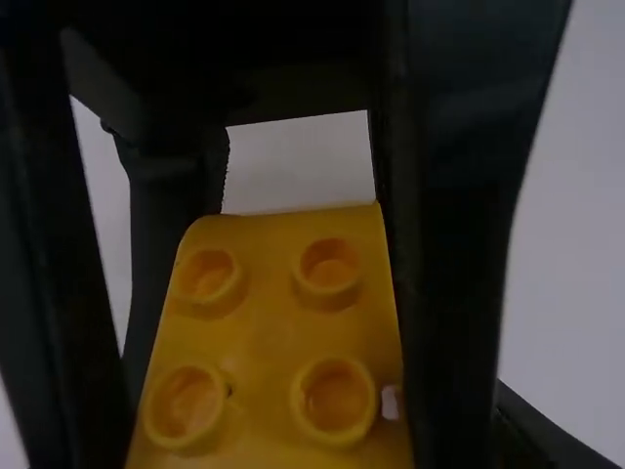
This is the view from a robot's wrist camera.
Judge whether point [307, 172] lies more than 0.37 m away from the camera.
no
What's the as-the-crow-flies distance from point [583, 98] to point [307, 172]? Reply in plain English.
About 0.130 m.
How far does point [593, 216] lie from the point of view of this shot? Reply in plain English.
Depth: 0.132 m.
Next: point [108, 191] or point [355, 98], which is closer to the camera? Reply in plain English.
Point [355, 98] is closer.
Has point [583, 98] got more than 0.13 m of space between it and the camera?
yes
Does point [241, 193] lie beyond 0.2 m of the camera?
no
What's the distance to point [249, 86] from the camera position? Reply in plain English.
The depth is 0.085 m.
Point [593, 216] and point [108, 191]: distance? Reply in plain English.
Roughly 0.180 m in a straight line.
